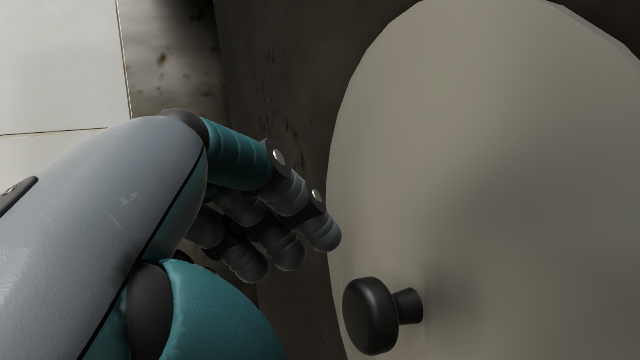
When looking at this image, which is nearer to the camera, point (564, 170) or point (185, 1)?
point (564, 170)

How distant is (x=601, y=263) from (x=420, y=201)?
0.234ft

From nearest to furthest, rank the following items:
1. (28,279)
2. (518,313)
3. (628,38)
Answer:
(28,279) → (628,38) → (518,313)

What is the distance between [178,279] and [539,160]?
10.5 centimetres

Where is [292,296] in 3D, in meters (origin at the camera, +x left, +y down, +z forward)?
(0.020, 0.086, 0.401)

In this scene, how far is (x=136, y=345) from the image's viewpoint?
9.0 cm

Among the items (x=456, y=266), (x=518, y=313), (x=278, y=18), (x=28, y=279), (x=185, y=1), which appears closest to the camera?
(x=28, y=279)

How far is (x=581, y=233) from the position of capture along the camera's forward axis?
0.141m

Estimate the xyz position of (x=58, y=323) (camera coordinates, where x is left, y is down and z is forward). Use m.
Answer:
(0.037, 0.021, 0.077)

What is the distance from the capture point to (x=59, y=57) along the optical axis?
0.762 metres

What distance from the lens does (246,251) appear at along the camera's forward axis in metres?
0.213

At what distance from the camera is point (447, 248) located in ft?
0.603

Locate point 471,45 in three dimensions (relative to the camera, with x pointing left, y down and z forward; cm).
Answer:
(-4.9, -4.4, 17.7)

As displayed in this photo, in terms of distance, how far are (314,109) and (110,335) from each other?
250 millimetres

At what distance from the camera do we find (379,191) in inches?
9.01

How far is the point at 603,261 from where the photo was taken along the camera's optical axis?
0.136 m

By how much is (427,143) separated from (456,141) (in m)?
0.016

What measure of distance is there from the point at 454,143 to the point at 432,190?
0.064 feet

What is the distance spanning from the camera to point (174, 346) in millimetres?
93

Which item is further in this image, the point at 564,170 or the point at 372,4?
the point at 372,4

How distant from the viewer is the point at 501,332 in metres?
0.166

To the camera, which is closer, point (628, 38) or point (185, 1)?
point (628, 38)

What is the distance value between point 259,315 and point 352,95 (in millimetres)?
170
